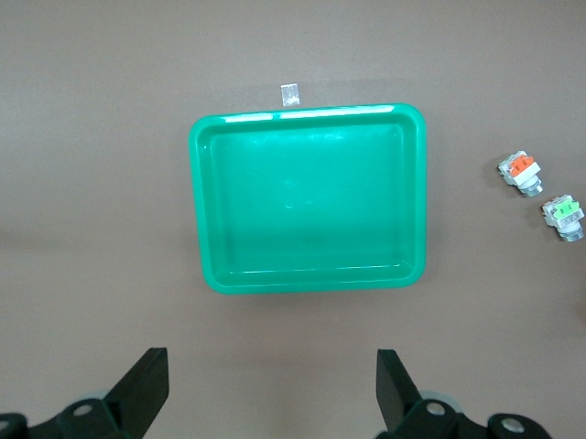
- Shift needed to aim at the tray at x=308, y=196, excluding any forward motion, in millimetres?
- The offset is 28 mm right and 70 mm up.
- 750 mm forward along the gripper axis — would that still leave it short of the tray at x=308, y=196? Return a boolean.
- False
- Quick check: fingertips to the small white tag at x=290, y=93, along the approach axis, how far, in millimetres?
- It's 365 mm.
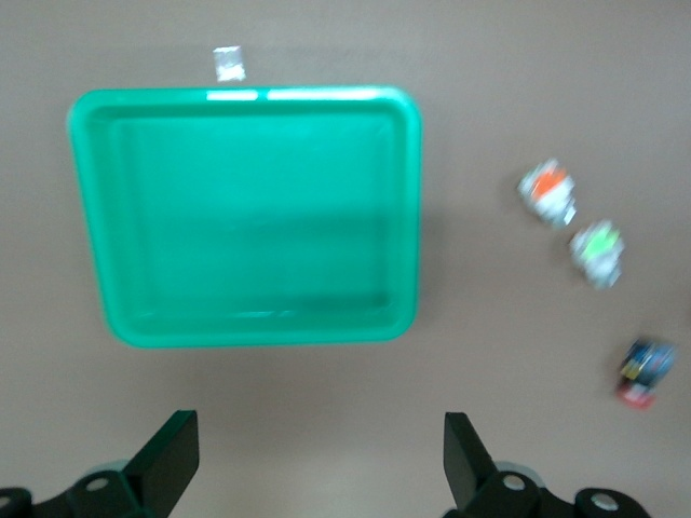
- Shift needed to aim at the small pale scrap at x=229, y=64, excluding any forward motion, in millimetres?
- The offset is 106 mm left and 234 mm up.
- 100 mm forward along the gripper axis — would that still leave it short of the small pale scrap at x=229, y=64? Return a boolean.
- True
